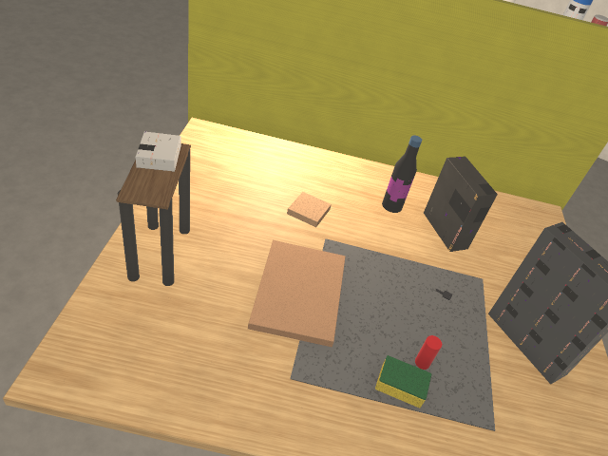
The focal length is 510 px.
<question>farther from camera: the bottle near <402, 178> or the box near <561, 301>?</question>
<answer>the bottle</answer>
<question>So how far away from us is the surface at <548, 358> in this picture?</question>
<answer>1.09 m</answer>
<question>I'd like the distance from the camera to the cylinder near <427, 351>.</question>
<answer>1.03 m</answer>
